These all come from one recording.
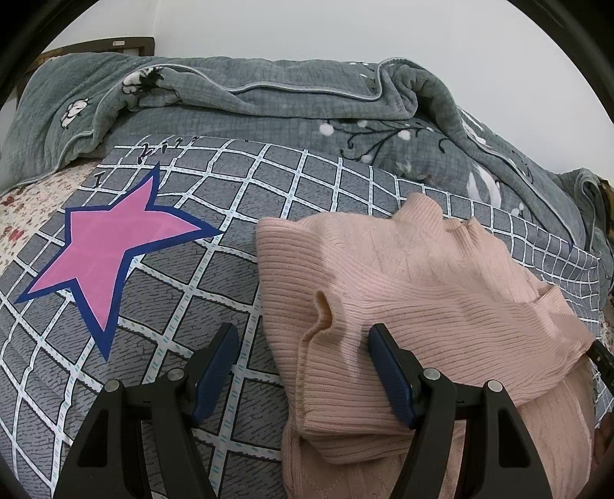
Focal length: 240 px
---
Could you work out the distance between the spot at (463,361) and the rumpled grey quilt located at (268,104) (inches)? 13.2 inches
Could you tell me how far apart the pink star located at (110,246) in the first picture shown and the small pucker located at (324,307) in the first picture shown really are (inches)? 6.1 inches
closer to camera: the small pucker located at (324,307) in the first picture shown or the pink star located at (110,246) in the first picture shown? the small pucker
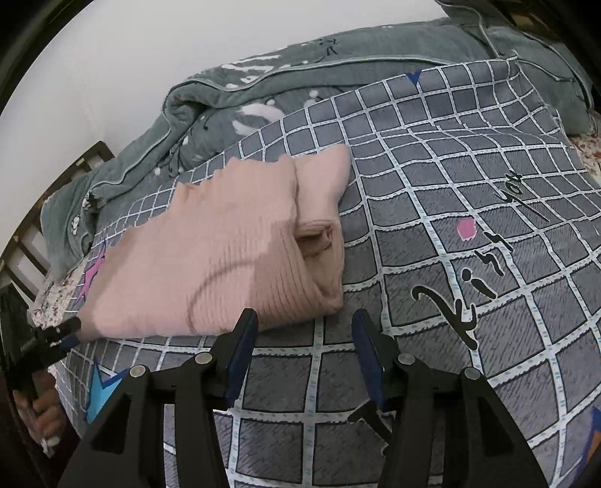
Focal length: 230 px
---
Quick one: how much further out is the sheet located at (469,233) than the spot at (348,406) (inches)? 1.5 inches
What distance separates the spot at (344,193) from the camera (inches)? 8.0 inches
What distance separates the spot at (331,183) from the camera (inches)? 7.5 inches
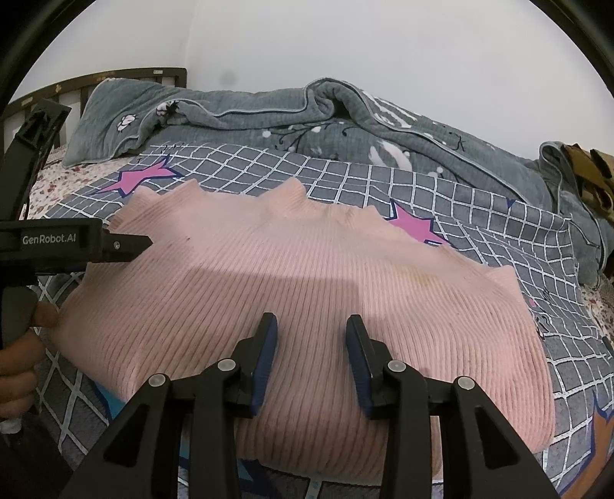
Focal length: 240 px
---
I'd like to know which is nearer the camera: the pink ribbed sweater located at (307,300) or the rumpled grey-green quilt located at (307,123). the pink ribbed sweater
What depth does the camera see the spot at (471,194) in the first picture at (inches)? 11.1 inches
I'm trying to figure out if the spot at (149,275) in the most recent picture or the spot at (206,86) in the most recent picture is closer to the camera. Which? the spot at (149,275) in the most recent picture
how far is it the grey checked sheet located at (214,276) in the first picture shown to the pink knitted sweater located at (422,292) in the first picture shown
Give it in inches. 5.3 inches
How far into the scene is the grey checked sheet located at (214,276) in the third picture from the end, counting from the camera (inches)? 5.5 inches
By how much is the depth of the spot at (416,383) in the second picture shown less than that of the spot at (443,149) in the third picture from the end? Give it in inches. 8.2 inches
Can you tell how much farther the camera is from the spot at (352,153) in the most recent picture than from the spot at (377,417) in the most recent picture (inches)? 14.4 inches
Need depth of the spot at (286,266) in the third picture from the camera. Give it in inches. 6.4 inches
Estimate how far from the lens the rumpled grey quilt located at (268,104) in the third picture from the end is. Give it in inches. 10.1 inches
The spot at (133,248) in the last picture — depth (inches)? 5.3 inches
